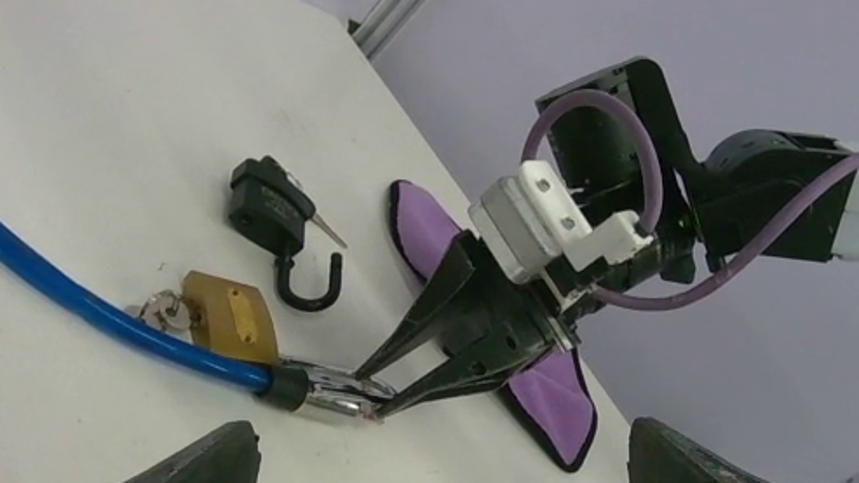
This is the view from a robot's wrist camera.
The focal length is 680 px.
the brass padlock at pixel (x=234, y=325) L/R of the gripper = left
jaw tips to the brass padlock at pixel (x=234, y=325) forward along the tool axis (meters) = 0.165
